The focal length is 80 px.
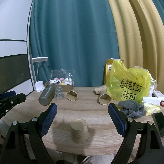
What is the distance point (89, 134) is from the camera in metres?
0.257

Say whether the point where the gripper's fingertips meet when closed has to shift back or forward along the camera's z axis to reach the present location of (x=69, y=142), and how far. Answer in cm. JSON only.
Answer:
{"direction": "forward", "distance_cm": 9.4}

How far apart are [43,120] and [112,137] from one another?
27.8 centimetres

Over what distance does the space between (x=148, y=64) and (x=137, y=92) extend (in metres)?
0.419

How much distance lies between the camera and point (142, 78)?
304mm

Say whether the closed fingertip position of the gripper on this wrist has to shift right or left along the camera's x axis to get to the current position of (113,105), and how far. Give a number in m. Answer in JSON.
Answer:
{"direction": "right", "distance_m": 0.043}

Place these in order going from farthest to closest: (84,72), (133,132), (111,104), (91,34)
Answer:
1. (84,72)
2. (91,34)
3. (111,104)
4. (133,132)

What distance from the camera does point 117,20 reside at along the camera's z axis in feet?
1.570

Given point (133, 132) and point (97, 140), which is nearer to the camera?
point (133, 132)

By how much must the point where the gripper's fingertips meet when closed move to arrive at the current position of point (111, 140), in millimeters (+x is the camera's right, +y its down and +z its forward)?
(104, 182, 83)

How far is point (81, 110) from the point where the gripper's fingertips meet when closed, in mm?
306

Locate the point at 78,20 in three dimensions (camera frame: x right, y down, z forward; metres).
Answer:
(-0.031, -0.540, 0.532)

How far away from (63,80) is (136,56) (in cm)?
70.5

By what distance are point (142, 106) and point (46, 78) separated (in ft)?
2.653

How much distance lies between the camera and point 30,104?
1.509 feet

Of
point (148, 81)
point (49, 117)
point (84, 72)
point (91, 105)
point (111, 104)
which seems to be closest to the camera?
point (49, 117)

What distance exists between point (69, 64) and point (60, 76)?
0.136 m

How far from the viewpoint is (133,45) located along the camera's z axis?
516mm

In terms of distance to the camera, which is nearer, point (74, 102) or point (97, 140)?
point (97, 140)

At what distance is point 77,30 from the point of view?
1.878ft

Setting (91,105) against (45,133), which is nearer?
(45,133)

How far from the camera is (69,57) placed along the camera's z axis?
2.185 ft

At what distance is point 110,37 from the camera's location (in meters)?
0.560

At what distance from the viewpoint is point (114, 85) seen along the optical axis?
0.493 m

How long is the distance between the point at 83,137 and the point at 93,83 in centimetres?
54.7

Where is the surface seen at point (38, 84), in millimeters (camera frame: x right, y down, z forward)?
(-419, 22, 676)

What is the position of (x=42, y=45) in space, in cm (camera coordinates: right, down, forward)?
(-37.6, -34.9, 61.3)
